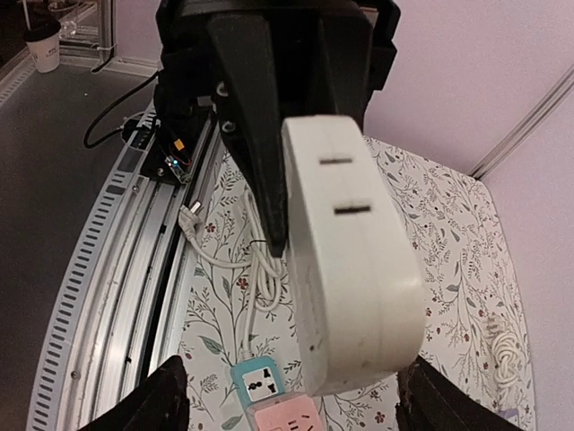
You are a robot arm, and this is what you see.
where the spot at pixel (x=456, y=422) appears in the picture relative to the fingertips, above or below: below
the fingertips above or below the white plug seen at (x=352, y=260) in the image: below
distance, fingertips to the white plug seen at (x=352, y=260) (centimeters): 6.7
